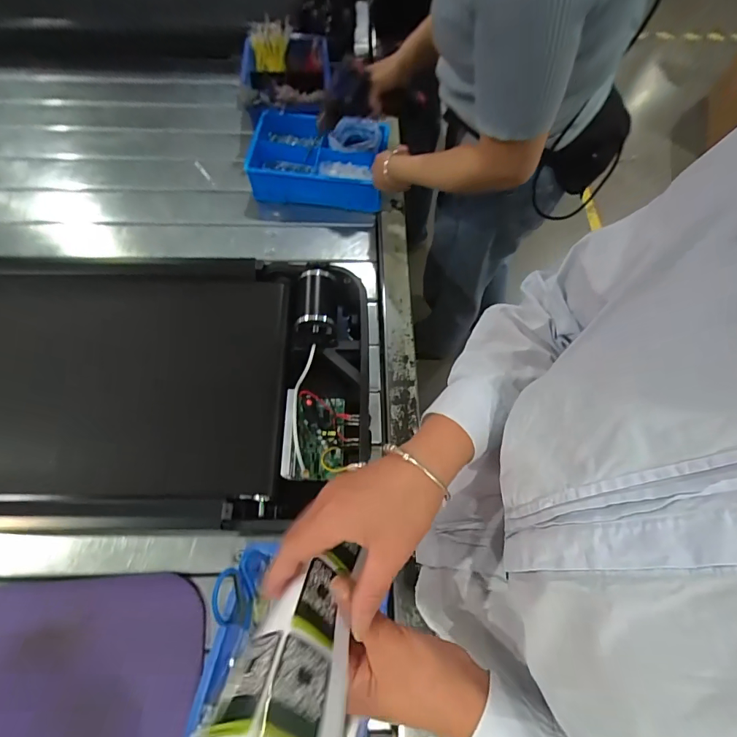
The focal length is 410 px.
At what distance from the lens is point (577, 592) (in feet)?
0.718

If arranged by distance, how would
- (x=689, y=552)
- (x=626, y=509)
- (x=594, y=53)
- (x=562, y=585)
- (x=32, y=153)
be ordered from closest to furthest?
(x=689, y=552), (x=626, y=509), (x=562, y=585), (x=594, y=53), (x=32, y=153)

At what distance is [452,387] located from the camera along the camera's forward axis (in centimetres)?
36.2

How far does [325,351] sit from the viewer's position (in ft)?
2.419

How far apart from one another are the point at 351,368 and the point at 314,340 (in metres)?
0.082

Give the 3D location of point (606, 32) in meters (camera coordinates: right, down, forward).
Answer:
(0.293, -0.414, 0.510)

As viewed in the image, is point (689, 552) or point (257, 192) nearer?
point (689, 552)

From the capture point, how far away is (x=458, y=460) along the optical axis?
1.006 ft

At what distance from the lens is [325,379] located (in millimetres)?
802

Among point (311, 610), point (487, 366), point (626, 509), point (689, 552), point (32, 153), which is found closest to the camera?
point (689, 552)

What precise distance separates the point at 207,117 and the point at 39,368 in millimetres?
756

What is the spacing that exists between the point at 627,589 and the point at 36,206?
52.13 inches

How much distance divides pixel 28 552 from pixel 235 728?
627 millimetres

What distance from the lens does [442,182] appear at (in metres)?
0.685

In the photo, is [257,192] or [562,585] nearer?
[562,585]

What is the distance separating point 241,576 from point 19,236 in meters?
0.925

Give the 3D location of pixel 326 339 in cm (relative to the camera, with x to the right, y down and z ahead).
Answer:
(-7.5, -5.2, 74.3)

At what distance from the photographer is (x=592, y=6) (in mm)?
443

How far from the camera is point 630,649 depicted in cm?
19.2

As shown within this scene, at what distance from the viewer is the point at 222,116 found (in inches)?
39.51

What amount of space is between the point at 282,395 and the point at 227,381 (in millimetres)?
104

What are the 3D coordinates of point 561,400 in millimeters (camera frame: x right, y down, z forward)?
(118, 19, 254)

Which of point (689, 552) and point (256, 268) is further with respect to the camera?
point (256, 268)
